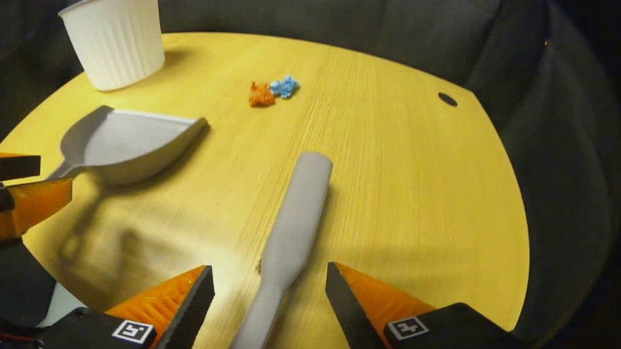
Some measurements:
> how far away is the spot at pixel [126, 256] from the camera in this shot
16.9 centimeters or so.
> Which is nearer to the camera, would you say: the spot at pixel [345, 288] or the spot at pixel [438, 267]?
The spot at pixel [345, 288], by the look of it.
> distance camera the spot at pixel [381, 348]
Roughly 6.9 centimeters.
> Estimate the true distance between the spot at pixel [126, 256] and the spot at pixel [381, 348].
I get 22.6 centimeters.
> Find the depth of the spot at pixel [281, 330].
Approximately 16.0 centimeters.
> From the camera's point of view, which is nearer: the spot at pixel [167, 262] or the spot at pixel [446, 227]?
Closer: the spot at pixel [167, 262]
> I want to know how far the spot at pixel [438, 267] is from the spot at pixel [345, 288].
Roughly 16.1 centimeters.
